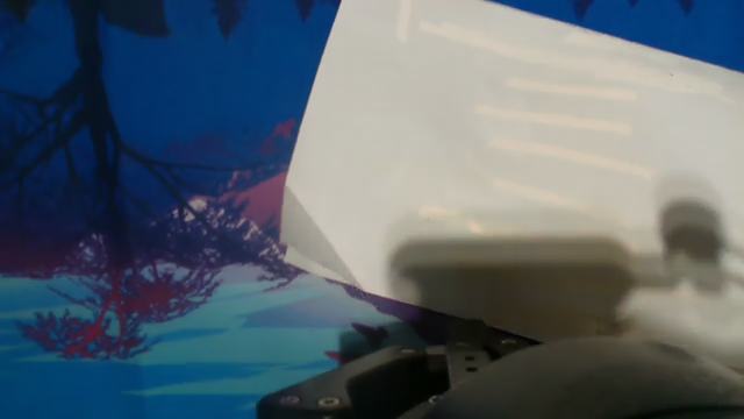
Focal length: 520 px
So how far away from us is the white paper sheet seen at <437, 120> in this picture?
0.231 m.
